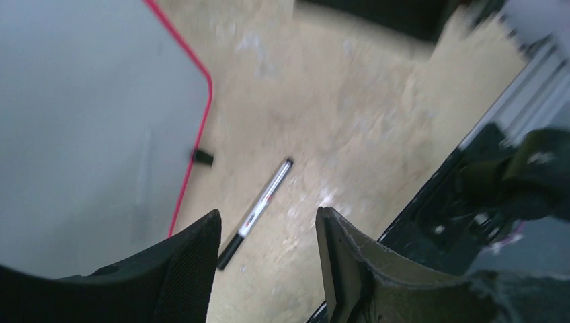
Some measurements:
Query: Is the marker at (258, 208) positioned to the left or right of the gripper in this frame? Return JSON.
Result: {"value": "left"}
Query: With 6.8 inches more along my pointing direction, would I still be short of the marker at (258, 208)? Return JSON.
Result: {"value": false}
